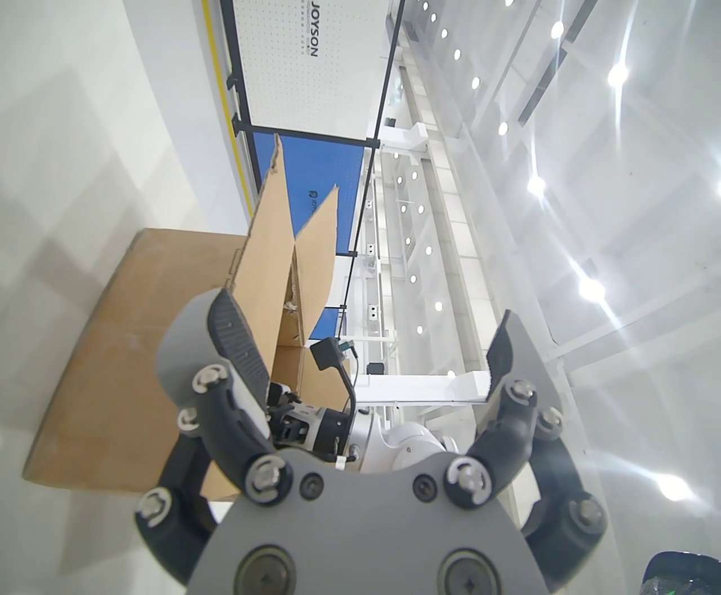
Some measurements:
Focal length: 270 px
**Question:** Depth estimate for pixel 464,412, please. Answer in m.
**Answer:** Somewhere near 5.37m.

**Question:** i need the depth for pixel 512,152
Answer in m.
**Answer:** Approximately 5.15m.

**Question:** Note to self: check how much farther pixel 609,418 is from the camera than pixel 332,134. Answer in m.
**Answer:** Around 1.28m, I think.

